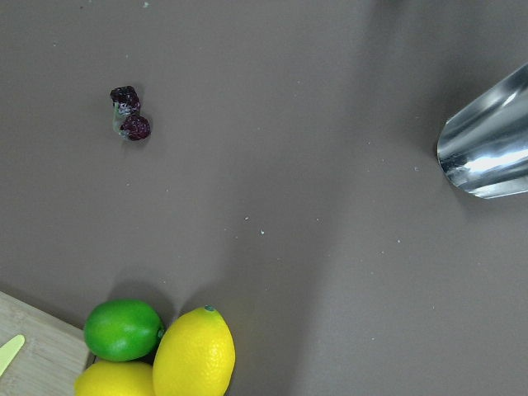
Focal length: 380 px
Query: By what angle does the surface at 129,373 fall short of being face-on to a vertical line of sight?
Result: Approximately 67 deg
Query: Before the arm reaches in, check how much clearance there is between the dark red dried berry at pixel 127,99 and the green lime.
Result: Approximately 16.9 centimetres
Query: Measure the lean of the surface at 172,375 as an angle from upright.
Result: Approximately 77 deg
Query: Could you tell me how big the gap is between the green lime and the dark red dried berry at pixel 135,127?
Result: Approximately 14.6 centimetres
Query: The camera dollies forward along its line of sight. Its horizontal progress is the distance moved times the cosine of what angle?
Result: Approximately 78 deg
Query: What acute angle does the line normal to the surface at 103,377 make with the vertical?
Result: Approximately 50 deg
